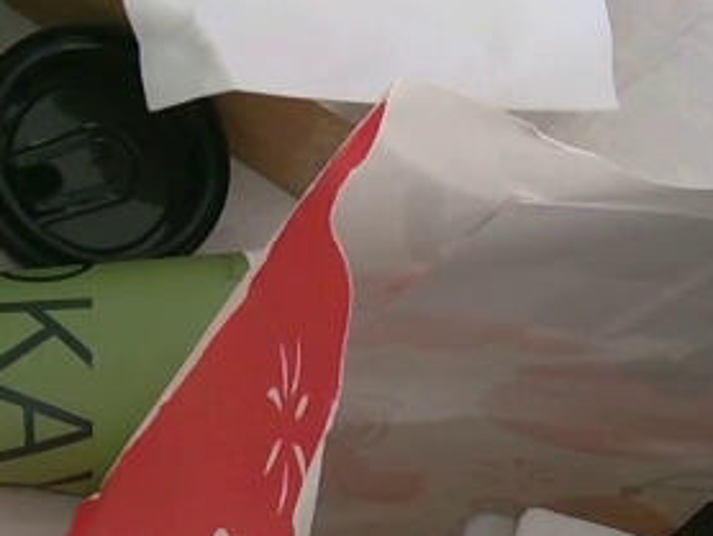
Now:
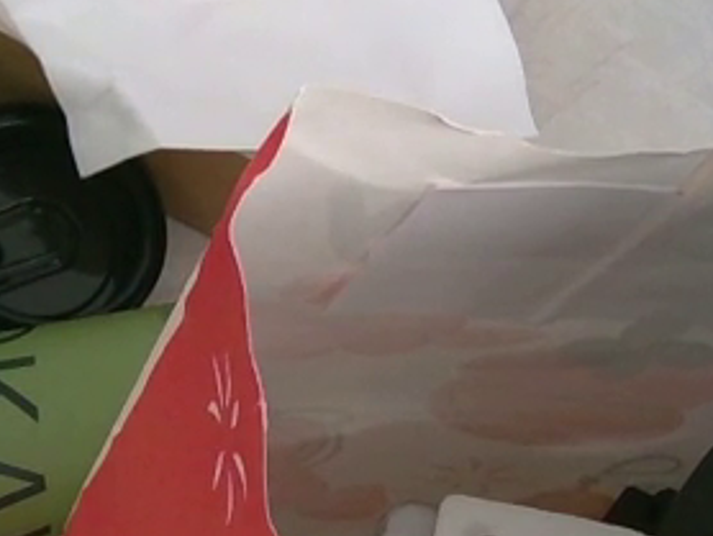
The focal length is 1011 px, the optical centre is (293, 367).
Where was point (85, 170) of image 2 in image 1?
[155, 104]
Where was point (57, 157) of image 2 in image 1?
[125, 86]
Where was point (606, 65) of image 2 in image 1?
[691, 34]
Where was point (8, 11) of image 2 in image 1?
out of view
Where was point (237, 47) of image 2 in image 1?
out of view
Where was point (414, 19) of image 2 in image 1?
out of view
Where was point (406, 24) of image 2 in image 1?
out of view
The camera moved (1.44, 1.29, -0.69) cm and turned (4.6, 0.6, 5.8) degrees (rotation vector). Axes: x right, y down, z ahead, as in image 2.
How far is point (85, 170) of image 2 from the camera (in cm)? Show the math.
In image 1: (155, 104)
Lens distortion: small
With the camera's turn undone = (155, 104) rotated by (-4.6, -0.6, -5.8) degrees = (125, 204)
Disparity in x = 125 - 85 = 40 px
Pixels from centre = 125 - 293 = -168 px
Depth = (focal length * move right - pixels from centre * move ahead) / disparity = (1011 * 1.44 - (-168) * (-0.69)) / 40 = (1455.84 - 115.92) / 40 = 1339.92 / 40 = 33.5 cm
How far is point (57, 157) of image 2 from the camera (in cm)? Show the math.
In image 1: (125, 86)
Lens distortion: small
With the camera's turn undone = (125, 86) rotated by (-4.6, -0.6, -5.8) degrees = (94, 190)
Disparity in x = 94 - 57 = 37 px
Pixels from centre = 94 - 293 = -199 px
Depth = (focal length * move right - pixels from centre * move ahead) / disparity = (1011 * 1.44 - (-199) * (-0.69)) / 37 = (1455.84 - 137.31) / 37 = 1318.53 / 37 = 35.6 cm
